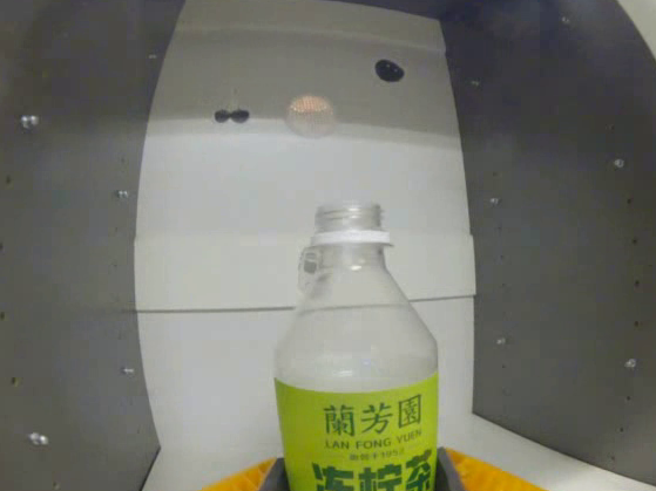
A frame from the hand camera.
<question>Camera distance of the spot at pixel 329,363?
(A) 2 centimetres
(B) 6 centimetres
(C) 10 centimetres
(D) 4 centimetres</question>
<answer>(C)</answer>
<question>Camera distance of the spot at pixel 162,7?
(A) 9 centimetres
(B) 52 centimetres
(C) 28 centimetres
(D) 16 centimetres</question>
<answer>(C)</answer>
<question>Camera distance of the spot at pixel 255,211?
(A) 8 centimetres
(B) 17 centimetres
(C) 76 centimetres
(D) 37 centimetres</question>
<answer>(D)</answer>
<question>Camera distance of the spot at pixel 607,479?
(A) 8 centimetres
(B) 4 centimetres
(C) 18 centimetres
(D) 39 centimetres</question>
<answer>(C)</answer>
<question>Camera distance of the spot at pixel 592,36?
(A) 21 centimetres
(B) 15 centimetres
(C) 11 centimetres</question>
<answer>(A)</answer>
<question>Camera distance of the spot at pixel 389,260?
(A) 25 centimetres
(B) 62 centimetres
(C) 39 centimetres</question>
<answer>(C)</answer>
